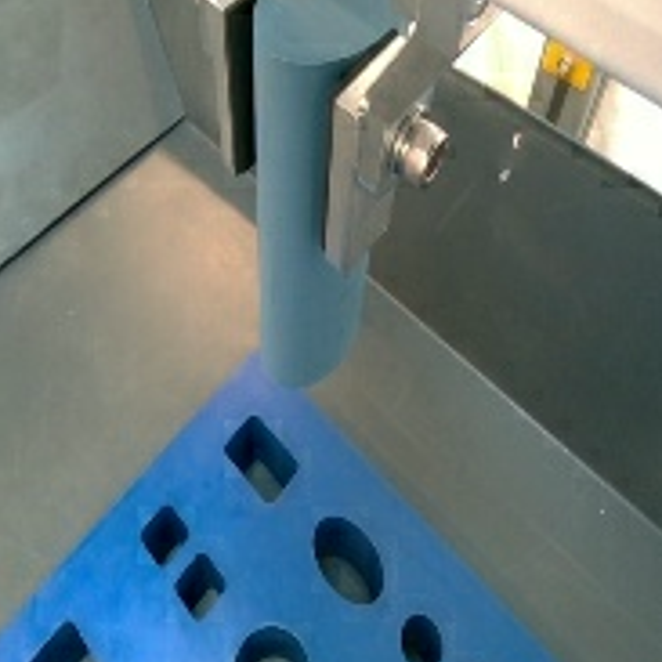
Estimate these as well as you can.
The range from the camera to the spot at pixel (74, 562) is 31.8 centimetres.
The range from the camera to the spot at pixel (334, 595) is 32.2 centimetres.
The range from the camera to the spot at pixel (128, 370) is 43.7 centimetres.
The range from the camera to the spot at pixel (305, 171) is 12.8 centimetres.
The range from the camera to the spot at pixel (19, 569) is 36.1 centimetres.
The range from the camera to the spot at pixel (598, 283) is 37.2 centimetres.
